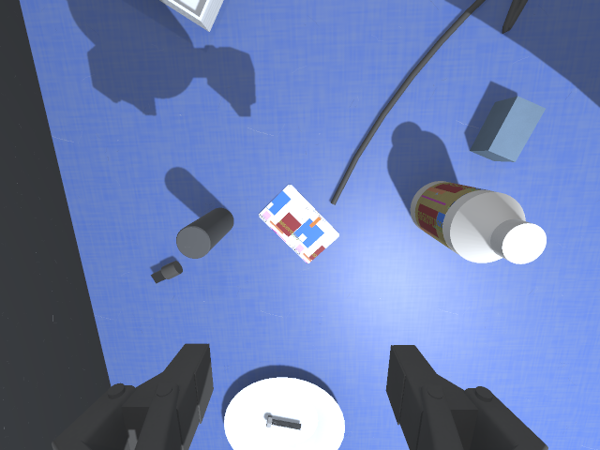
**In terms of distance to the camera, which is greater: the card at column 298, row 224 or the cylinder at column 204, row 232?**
The card, it's more distant.

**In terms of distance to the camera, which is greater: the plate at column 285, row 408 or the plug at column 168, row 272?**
The plate, it's more distant.

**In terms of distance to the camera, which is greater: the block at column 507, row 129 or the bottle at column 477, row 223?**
The block, it's more distant.

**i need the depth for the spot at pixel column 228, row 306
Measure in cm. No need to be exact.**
Somewhere near 36 centimetres.

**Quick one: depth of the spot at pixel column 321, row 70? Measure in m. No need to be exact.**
Somewhere near 0.29 metres.

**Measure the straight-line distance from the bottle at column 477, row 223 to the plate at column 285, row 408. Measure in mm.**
Straight line: 354 millimetres.

